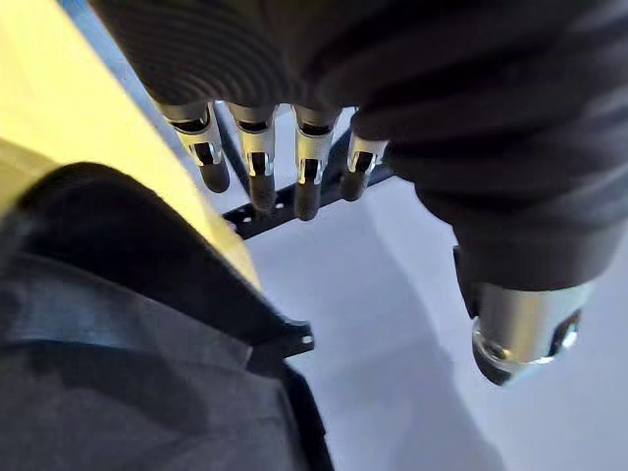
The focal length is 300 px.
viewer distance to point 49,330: 11.2 cm.
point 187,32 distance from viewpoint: 6.3 cm.
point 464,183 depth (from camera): 6.2 cm.
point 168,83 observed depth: 7.9 cm.
